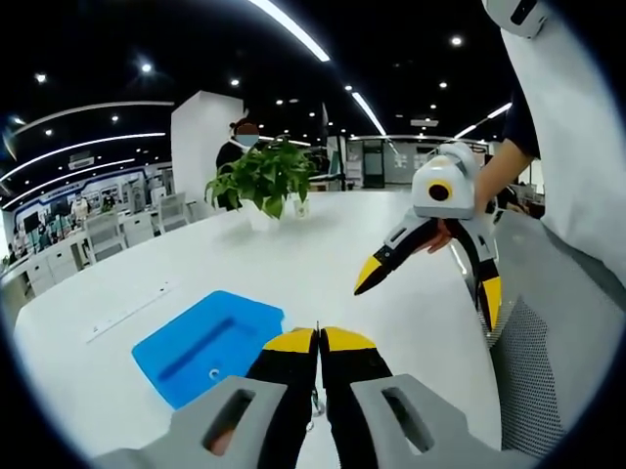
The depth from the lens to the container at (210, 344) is 8.8 inches.
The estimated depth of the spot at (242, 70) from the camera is 92.6 inches.
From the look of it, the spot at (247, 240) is 25.6 inches from the camera.
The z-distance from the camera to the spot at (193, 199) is 107.6 inches.
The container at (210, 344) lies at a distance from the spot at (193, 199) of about 123.8 inches.
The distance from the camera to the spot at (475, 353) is 6.5 inches.
